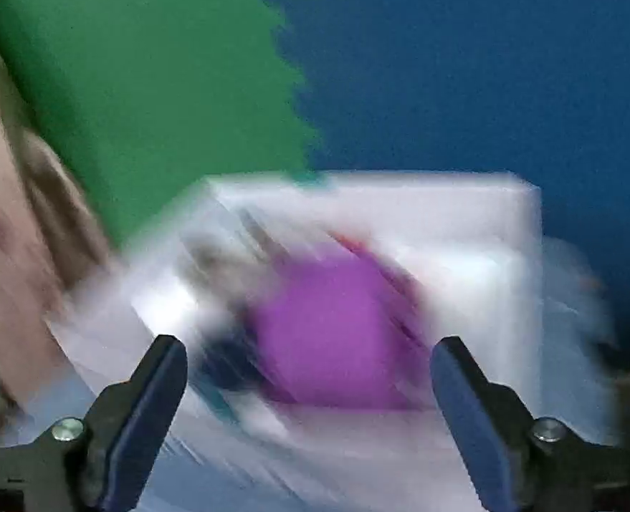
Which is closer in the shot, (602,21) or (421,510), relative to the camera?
(421,510)

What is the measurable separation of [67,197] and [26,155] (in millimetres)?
130

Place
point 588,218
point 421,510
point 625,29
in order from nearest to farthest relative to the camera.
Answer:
point 421,510 → point 625,29 → point 588,218

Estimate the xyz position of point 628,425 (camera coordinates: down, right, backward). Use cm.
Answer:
(21.5, 37.9, -40.8)

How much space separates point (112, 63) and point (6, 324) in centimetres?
53.7

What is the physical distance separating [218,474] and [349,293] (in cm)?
18.9

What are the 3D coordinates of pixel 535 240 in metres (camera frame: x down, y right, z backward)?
(-0.013, 0.237, -0.432)

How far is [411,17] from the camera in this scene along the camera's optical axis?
375 millimetres

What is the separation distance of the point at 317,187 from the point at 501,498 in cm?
34.8

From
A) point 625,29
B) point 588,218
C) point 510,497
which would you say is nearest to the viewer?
point 510,497

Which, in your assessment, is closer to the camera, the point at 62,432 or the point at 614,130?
the point at 62,432

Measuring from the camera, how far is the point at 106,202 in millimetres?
798

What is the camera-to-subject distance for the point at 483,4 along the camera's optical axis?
0.34 m

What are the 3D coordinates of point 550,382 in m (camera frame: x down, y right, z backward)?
(0.099, 0.177, -0.290)

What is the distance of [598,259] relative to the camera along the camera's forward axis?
44.5 centimetres

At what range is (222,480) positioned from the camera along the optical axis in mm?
304

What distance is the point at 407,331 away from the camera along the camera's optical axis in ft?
0.75

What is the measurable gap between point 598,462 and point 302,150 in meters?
0.51

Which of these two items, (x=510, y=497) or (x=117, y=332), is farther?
(x=117, y=332)

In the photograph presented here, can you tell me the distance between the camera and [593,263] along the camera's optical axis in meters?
0.45

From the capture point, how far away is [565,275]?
1.256 ft

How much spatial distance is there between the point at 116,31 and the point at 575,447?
679 mm

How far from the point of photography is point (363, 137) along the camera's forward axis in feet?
1.61
